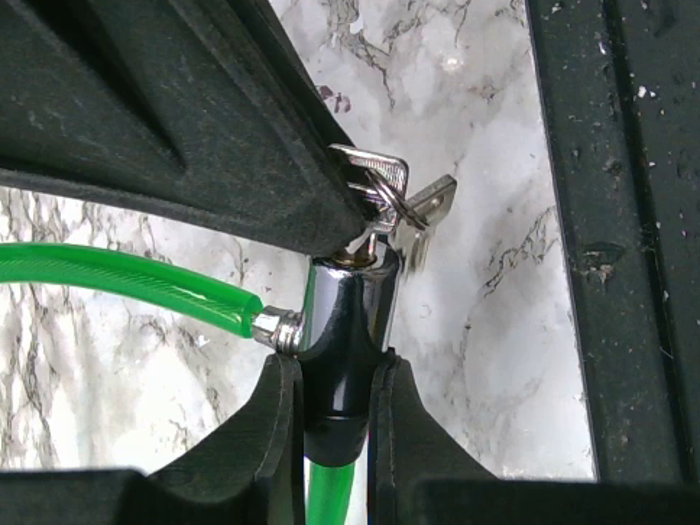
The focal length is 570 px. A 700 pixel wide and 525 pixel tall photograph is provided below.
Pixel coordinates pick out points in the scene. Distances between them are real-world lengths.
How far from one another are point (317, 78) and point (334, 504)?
0.19 meters

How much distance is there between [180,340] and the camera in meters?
0.29

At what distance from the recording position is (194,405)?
0.28 m

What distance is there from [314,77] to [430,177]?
7.8 cm

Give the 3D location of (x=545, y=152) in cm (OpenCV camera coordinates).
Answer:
(7.6, -4.2, 21.9)

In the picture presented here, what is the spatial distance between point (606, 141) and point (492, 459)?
0.13 meters

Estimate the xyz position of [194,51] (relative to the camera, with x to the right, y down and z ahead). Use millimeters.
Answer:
(-27, -37, 103)

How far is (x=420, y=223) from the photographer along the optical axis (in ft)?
0.44

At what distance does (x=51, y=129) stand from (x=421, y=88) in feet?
0.55

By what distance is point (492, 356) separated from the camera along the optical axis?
219 millimetres

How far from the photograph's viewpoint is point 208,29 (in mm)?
97

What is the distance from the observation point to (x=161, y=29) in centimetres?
10.3

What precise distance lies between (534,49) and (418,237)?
0.432 feet

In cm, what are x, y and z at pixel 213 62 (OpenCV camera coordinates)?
(-2.4, -3.5, 10.3)

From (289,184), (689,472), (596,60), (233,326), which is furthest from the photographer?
(596,60)

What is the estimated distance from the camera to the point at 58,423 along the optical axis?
32.5cm

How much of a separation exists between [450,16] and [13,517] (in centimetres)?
24.9

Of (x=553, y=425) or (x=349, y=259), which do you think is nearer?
(x=349, y=259)

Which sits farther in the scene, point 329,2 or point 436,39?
point 329,2

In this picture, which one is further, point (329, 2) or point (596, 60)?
point (329, 2)

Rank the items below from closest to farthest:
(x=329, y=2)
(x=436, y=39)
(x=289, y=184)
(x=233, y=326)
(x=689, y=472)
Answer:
(x=289, y=184) < (x=233, y=326) < (x=689, y=472) < (x=436, y=39) < (x=329, y=2)

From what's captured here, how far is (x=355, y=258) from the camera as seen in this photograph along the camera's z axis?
0.12 m

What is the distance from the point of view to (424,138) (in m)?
0.24
